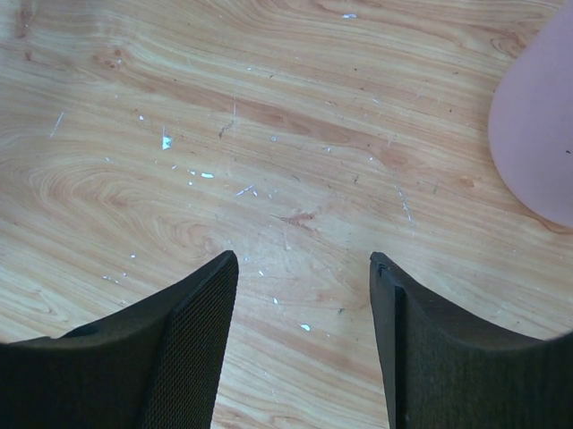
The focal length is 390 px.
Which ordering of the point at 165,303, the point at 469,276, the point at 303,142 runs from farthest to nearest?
the point at 303,142 > the point at 469,276 > the point at 165,303

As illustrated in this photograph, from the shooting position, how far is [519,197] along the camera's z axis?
8.54 inches

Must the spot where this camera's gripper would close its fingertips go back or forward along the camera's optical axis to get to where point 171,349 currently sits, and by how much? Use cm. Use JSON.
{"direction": "back", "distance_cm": 6.4}

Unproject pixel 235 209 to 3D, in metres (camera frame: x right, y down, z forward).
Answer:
(-0.034, -0.003, 0.271)

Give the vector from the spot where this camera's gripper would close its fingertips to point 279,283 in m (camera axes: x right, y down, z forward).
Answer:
(-0.011, 0.028, 0.110)

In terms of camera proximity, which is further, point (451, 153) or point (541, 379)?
point (451, 153)

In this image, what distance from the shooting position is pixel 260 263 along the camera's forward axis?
263mm

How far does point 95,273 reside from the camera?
0.29 metres

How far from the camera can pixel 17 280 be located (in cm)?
30.3

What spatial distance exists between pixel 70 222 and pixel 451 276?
274mm

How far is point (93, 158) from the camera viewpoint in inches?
11.84

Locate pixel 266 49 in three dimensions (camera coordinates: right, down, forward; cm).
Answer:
(-1.4, -12.0, 28.0)

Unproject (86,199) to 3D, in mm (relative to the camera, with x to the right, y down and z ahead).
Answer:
(-148, -11, 298)

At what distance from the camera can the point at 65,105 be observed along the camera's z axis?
0.31 m

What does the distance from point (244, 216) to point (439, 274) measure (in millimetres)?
134

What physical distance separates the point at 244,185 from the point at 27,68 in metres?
0.21

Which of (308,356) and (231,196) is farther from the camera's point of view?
(231,196)

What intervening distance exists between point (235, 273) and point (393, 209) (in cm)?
13.7

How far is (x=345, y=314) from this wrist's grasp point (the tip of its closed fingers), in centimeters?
11.3

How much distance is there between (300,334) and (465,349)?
0.680 ft

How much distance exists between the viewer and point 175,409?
87 millimetres

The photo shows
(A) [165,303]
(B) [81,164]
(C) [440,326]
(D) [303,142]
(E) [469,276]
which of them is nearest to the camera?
(C) [440,326]

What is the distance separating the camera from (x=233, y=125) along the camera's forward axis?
0.28 meters

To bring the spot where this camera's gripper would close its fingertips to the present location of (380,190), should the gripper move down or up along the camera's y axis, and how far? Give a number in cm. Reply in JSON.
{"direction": "up", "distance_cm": 3.4}

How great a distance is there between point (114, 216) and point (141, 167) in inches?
1.61

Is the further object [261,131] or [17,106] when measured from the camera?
[17,106]

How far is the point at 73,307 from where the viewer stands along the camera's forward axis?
29.0cm
